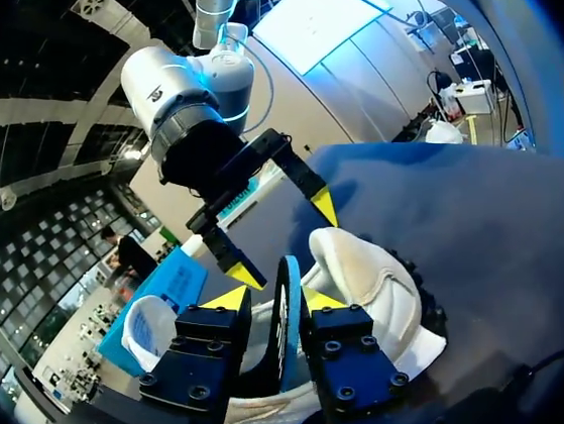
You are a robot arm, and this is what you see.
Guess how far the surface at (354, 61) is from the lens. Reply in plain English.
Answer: Along the camera's viewing axis, the surface at (354, 61) is 1.70 m out.
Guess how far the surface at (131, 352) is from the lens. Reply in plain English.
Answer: Along the camera's viewing axis, the surface at (131, 352) is 0.07 m out.
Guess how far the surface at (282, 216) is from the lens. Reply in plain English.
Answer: Along the camera's viewing axis, the surface at (282, 216) is 0.59 m out.
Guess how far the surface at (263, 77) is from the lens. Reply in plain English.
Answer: Along the camera's viewing axis, the surface at (263, 77) is 1.75 m out.
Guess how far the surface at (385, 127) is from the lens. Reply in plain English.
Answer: Along the camera's viewing axis, the surface at (385, 127) is 1.97 m out.
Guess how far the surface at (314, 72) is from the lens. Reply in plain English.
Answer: Along the camera's viewing axis, the surface at (314, 72) is 1.74 m out.
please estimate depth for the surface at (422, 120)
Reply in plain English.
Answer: The camera is separated from the surface at (422, 120) by 1.88 m.
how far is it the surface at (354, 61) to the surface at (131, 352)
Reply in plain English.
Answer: The surface at (354, 61) and the surface at (131, 352) are 2.45 m apart.
